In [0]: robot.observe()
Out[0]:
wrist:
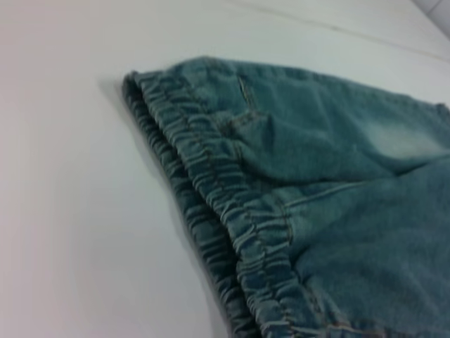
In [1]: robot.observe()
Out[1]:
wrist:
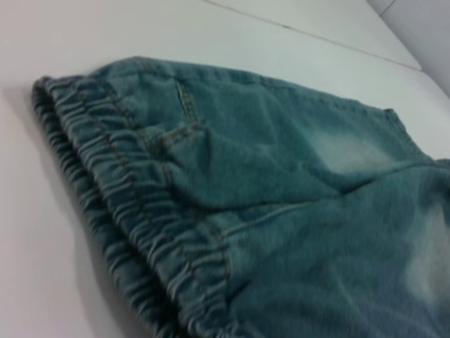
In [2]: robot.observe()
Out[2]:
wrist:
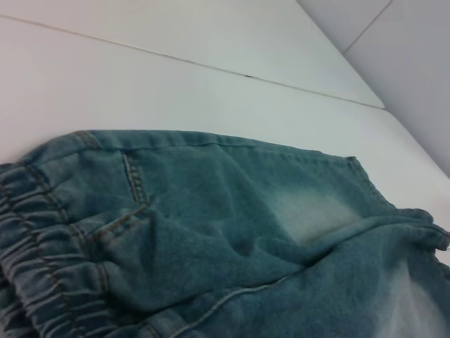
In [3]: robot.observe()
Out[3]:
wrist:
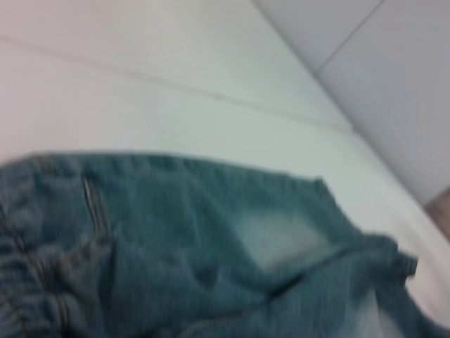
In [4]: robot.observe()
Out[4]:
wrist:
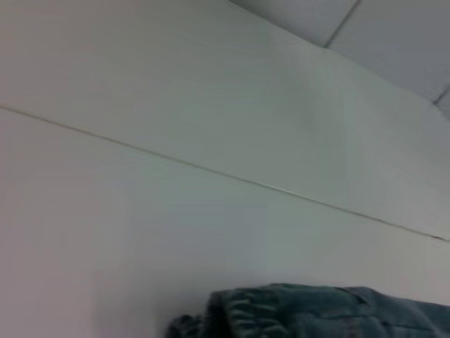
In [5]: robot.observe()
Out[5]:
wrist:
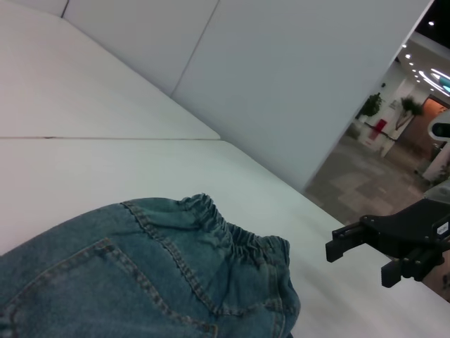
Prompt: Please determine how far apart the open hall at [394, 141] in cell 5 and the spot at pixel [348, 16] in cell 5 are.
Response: Taking depth into account, the open hall at [394, 141] in cell 5 and the spot at pixel [348, 16] in cell 5 are 408.0cm apart.

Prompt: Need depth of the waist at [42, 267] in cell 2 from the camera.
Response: Seen from the camera, the waist at [42, 267] in cell 2 lies at a depth of 22.0cm.

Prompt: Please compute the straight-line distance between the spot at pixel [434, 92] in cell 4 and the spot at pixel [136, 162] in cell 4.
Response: The 3D distance between the spot at pixel [434, 92] in cell 4 and the spot at pixel [136, 162] in cell 4 comes to 99.9cm.

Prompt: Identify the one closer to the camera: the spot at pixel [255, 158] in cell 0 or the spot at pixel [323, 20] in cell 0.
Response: In the depth comparison of the spot at pixel [255, 158] in cell 0 and the spot at pixel [323, 20] in cell 0, the closer one is the spot at pixel [255, 158] in cell 0.

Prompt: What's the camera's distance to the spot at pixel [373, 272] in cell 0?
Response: The photo places the spot at pixel [373, 272] in cell 0 at a depth of 29.6cm.

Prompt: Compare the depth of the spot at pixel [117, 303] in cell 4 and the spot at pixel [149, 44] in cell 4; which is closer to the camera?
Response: Of the spot at pixel [117, 303] in cell 4 and the spot at pixel [149, 44] in cell 4, the lower depth value goes to the spot at pixel [117, 303] in cell 4.

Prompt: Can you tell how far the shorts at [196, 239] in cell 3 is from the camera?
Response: Seen from the camera, the shorts at [196, 239] in cell 3 lies at a depth of 34.0cm.

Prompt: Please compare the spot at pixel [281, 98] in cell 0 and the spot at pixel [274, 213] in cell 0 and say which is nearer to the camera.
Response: Weighing the spot at pixel [281, 98] in cell 0 against the spot at pixel [274, 213] in cell 0 for camera distance, the nearer is the spot at pixel [274, 213] in cell 0.

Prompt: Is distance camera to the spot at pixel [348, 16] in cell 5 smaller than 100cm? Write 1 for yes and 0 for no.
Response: 1

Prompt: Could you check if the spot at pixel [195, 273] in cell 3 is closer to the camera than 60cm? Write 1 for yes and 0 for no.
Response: 1

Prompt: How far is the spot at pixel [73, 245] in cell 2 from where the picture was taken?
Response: From the lens, the spot at pixel [73, 245] in cell 2 is about 23.6cm away.

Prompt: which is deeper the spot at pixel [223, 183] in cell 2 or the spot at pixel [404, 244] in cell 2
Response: Of the spot at pixel [223, 183] in cell 2 and the spot at pixel [404, 244] in cell 2, the one farther from the camera is the spot at pixel [404, 244] in cell 2.

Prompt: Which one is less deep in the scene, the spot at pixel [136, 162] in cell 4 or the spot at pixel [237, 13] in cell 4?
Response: Checking the spot at pixel [136, 162] in cell 4 against the spot at pixel [237, 13] in cell 4, the one with less depth is the spot at pixel [136, 162] in cell 4.

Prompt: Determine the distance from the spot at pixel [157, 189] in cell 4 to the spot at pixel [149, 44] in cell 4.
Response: From the spot at pixel [157, 189] in cell 4 to the spot at pixel [149, 44] in cell 4 it is 25.2cm.

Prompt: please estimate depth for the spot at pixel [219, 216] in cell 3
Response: Looking through the camera, the spot at pixel [219, 216] in cell 3 is about 38.1cm away.

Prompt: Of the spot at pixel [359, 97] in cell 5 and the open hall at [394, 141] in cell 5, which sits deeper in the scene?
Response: Checking the spot at pixel [359, 97] in cell 5 against the open hall at [394, 141] in cell 5, the farther from the camera turns out to be the open hall at [394, 141] in cell 5.

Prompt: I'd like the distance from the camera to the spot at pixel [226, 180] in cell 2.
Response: The z-distance from the camera to the spot at pixel [226, 180] in cell 2 is 37.6cm.

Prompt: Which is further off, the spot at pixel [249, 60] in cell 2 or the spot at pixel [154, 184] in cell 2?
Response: Checking the spot at pixel [249, 60] in cell 2 against the spot at pixel [154, 184] in cell 2, the farther from the camera turns out to be the spot at pixel [249, 60] in cell 2.

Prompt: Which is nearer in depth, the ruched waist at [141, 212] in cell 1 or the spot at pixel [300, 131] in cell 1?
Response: Of the ruched waist at [141, 212] in cell 1 and the spot at pixel [300, 131] in cell 1, the one in front from the camera's view is the ruched waist at [141, 212] in cell 1.

